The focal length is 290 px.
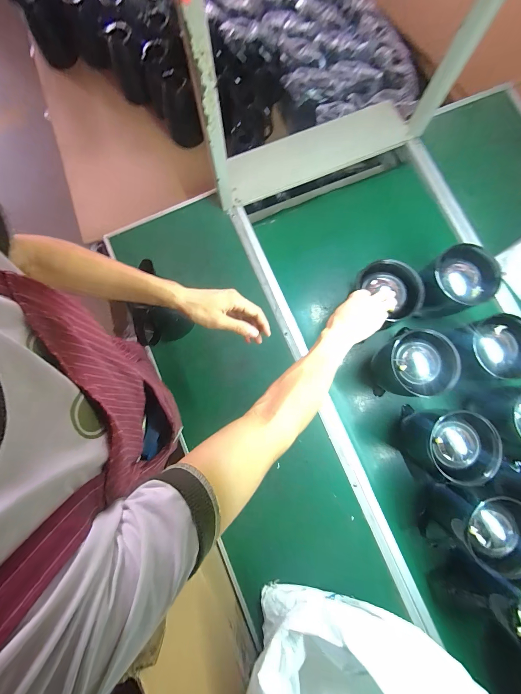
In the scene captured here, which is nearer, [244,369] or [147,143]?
[244,369]

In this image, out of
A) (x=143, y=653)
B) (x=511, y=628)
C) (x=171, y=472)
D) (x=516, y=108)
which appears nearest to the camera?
(x=171, y=472)

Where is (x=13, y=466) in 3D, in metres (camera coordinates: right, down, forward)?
(-0.145, 0.070, 0.172)

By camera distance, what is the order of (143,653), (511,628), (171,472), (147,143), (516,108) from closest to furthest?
(171,472), (143,653), (511,628), (516,108), (147,143)

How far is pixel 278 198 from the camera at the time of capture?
3.143 feet

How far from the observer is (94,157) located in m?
1.124

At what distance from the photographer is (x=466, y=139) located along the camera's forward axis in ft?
2.697

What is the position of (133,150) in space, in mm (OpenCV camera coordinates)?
(-478, -744, 1103)

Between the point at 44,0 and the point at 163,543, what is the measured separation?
175.5cm

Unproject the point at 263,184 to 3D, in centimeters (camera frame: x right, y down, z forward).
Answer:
(0.8, -44.6, 80.0)

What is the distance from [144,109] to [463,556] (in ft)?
5.353

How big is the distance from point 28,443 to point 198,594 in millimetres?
533

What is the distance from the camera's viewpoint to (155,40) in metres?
0.947

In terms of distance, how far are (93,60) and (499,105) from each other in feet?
4.986

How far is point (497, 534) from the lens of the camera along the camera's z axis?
1.709ft

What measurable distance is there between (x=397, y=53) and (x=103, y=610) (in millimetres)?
1396

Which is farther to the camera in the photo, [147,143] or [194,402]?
[147,143]

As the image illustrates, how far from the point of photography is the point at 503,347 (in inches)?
22.45

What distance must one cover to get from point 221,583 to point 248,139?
117.3 centimetres

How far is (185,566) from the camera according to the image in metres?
0.208

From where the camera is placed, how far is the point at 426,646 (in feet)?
1.393

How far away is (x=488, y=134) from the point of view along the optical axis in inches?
31.80

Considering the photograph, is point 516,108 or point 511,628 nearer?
point 511,628
